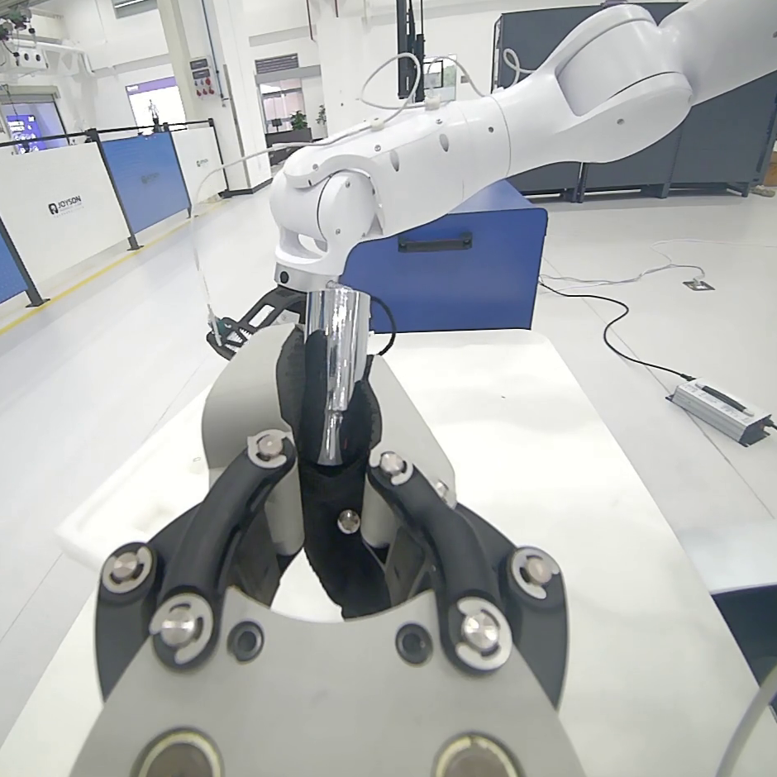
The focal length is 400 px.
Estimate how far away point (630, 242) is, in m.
2.809
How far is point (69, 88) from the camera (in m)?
5.954
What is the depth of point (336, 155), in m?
0.380
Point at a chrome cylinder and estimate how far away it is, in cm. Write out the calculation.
Position in the image: (339, 310)
Edge pixels: (338, 284), (338, 464)
Size in the image = 464 - 284 = 180 px
Real size: about 5.0 cm
Distance from the camera = focal length * real size / size in the image = 400 * 5.0 / 180 = 11.1 cm
